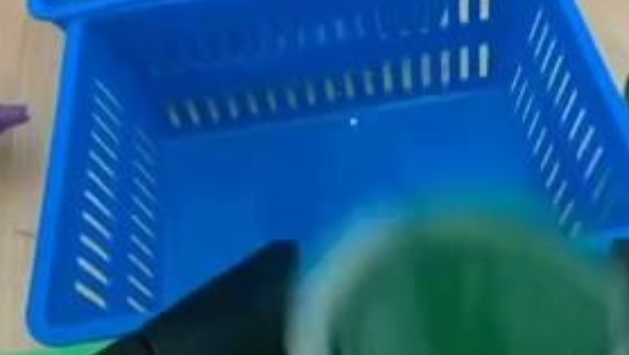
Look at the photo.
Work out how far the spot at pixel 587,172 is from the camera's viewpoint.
20 cm.
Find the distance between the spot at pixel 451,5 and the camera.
24 cm.
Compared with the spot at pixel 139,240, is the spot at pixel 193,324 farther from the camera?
No.
